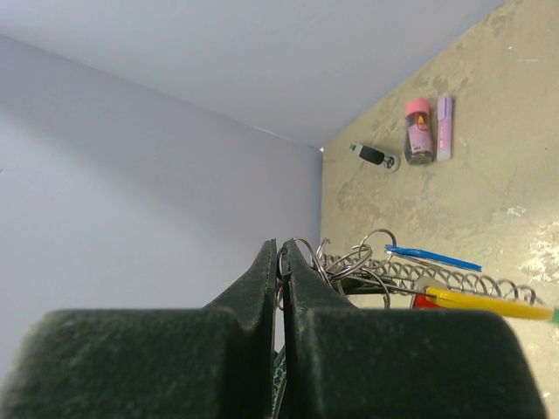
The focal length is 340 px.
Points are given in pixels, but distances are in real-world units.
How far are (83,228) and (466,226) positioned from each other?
698 mm

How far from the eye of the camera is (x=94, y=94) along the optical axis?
29.76 inches

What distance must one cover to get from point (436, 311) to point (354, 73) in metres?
0.783

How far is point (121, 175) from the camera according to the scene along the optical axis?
74.0cm

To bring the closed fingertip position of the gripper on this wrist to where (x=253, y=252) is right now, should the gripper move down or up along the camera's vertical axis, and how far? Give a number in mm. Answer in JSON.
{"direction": "down", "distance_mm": 80}

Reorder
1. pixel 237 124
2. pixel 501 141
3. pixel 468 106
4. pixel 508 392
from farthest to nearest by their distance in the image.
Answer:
pixel 237 124 > pixel 468 106 > pixel 501 141 > pixel 508 392

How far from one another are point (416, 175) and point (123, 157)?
0.615 metres

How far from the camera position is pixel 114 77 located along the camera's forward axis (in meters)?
0.790

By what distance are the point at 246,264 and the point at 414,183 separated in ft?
1.375

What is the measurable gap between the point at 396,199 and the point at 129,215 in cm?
55.4

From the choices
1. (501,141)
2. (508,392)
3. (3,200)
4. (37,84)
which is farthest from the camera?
(37,84)

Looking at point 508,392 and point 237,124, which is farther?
point 237,124

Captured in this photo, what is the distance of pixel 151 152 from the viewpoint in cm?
78.6

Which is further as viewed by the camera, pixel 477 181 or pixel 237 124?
pixel 237 124

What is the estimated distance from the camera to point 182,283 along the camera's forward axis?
0.738 metres

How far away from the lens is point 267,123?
0.928 m

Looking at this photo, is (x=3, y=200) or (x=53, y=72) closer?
(x=3, y=200)

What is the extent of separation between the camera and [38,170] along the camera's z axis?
0.663 m

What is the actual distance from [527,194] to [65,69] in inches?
35.41

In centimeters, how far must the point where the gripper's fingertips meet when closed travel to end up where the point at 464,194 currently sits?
48.6

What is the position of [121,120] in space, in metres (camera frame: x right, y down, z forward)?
(-0.370, -0.214, 0.772)

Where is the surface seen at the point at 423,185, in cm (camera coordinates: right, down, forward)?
(25.1, -5.2, 62.1)

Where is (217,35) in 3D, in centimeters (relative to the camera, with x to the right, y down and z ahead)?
(-13.4, -35.3, 67.0)

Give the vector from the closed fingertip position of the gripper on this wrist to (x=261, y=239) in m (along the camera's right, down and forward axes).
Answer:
(-0.060, 0.050, 0.743)

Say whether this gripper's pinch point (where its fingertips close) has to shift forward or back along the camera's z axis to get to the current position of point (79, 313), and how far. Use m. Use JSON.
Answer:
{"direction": "back", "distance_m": 0.115}

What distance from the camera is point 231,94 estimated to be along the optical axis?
831 millimetres

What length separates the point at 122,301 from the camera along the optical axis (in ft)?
2.215
